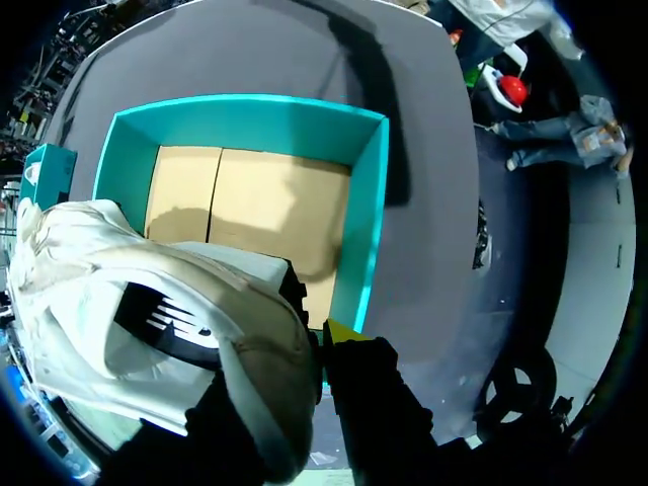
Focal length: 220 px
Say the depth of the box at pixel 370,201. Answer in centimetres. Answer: Approx. 21.5 cm.
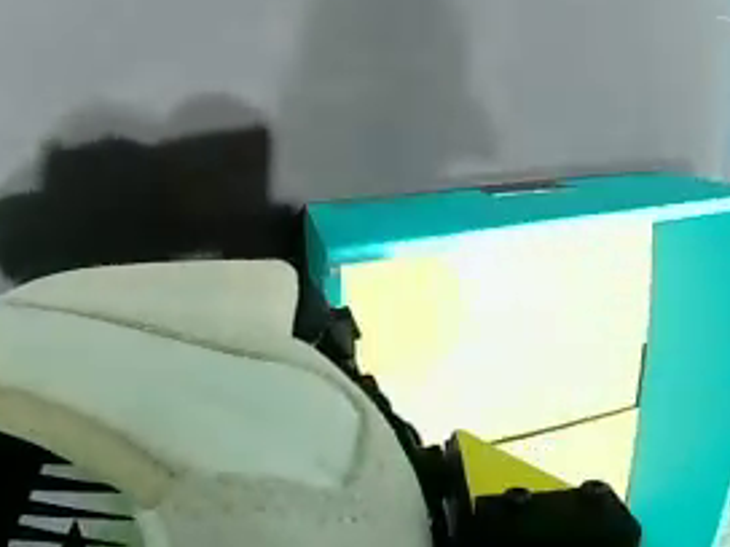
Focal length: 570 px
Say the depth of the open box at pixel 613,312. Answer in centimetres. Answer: Approx. 44.4 cm.
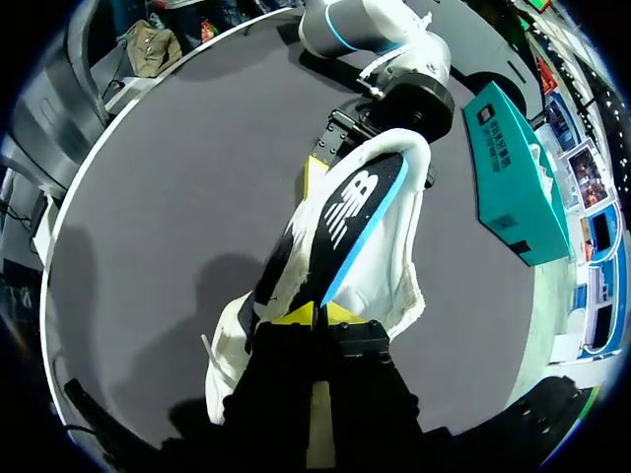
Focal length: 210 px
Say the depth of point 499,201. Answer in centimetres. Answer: Approx. 25.3 cm.
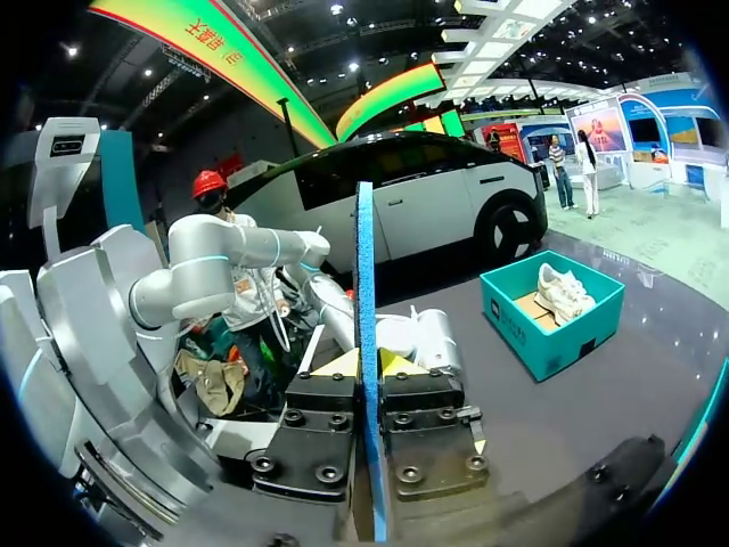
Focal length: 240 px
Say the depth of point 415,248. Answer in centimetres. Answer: Approx. 271.2 cm.
